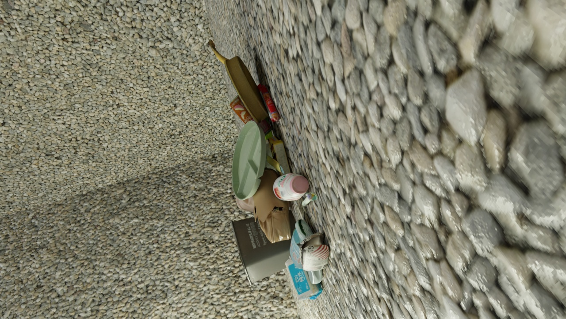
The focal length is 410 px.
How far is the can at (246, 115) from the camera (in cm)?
125.5
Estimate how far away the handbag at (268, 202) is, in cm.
114.5
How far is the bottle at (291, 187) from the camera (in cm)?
97.7
